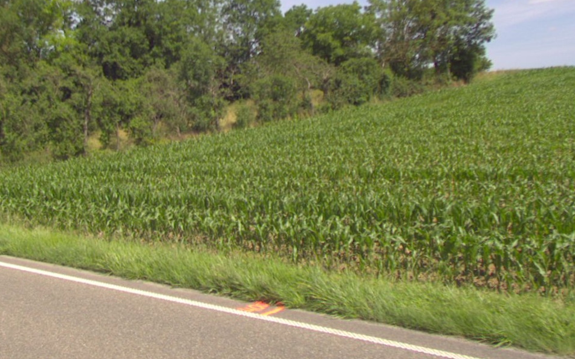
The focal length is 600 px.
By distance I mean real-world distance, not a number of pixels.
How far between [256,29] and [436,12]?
62.0ft

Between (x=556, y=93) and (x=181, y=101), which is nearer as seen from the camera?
(x=181, y=101)

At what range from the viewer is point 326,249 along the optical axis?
1308cm

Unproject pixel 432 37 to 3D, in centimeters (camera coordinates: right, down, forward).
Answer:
(1458, -1434, 6580)

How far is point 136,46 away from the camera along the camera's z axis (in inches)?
2377

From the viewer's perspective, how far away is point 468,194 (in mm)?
16484

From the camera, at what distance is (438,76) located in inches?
2820

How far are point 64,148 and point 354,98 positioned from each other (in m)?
30.6

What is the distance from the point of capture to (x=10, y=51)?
5254cm

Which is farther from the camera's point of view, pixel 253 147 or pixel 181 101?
pixel 181 101

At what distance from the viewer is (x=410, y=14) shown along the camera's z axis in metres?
67.3

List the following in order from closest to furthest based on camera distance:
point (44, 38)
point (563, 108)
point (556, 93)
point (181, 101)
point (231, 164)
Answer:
point (231, 164) → point (563, 108) → point (181, 101) → point (556, 93) → point (44, 38)

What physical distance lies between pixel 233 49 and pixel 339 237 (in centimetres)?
5823

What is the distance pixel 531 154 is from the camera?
22.7 metres

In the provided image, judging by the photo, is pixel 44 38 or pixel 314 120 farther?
pixel 44 38

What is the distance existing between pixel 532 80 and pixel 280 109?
28.3 m

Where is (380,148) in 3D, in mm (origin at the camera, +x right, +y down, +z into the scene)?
(3886, -1332, 27588)

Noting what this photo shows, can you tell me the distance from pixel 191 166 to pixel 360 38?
58.9 meters

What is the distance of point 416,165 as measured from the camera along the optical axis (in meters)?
22.8

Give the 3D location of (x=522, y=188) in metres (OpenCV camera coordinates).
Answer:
(5.53, 0.17, 16.14)

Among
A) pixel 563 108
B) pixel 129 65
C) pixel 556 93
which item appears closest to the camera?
pixel 563 108

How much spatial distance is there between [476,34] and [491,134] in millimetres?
48967

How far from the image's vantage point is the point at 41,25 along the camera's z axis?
2268 inches
